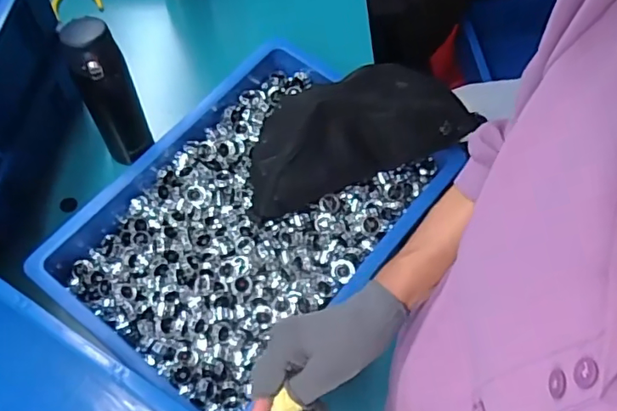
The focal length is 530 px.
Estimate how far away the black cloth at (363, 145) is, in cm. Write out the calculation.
Opposite edges: (253, 212), (481, 118)
Physical size ≈ 30.2 cm
Apparent size = sqrt((481 - 253)^2 + (212 - 118)^2) = 247 px
Depth = focal length * physical size / apparent size = 530 * 30.2 / 247 = 64.8 cm
